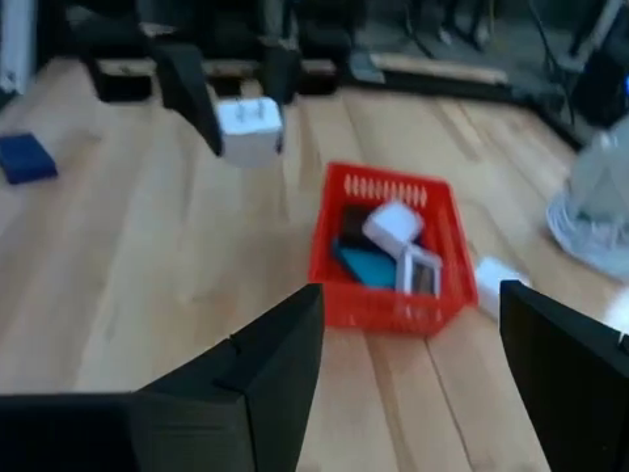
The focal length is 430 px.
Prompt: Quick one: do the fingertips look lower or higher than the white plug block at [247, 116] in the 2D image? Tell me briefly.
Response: The fingertips are lower in the 2D image.

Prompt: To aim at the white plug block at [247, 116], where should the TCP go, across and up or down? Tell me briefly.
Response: 95 mm left and 30 mm up should do it.

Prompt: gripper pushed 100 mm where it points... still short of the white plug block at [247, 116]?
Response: Yes

